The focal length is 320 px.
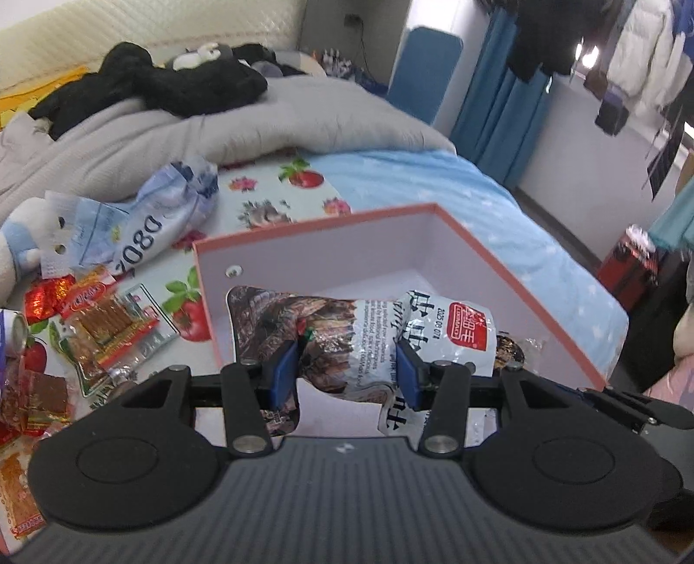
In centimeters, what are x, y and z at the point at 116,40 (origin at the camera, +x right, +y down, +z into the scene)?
(-113.9, -114.4, 97.3)

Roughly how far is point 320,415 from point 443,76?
1.600m

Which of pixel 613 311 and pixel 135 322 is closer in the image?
pixel 135 322

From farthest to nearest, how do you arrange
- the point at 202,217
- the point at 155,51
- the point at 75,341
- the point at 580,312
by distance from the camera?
the point at 155,51 > the point at 580,312 > the point at 202,217 > the point at 75,341

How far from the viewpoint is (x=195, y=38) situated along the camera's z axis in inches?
47.85

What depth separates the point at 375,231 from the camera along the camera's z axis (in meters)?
0.389

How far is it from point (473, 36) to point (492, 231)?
6.018ft

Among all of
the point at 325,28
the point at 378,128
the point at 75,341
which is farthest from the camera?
the point at 325,28

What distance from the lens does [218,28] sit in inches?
48.99

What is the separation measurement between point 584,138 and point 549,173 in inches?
14.83

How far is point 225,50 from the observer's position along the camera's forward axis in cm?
108.7

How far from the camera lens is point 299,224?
0.330 metres

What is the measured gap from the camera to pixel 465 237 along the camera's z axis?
372mm

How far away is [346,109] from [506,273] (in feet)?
1.970

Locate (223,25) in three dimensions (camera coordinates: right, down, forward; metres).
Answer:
(-0.644, -1.290, 1.246)

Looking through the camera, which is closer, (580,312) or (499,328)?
(499,328)

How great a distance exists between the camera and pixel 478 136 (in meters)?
2.027

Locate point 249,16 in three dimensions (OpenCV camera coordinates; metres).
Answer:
(-0.517, -1.367, 1.282)

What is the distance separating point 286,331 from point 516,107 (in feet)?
7.217

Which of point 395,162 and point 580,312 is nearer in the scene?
point 580,312

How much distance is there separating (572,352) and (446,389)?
0.269 m

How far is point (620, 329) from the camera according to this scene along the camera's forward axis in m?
0.481

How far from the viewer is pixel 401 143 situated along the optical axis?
0.750 meters
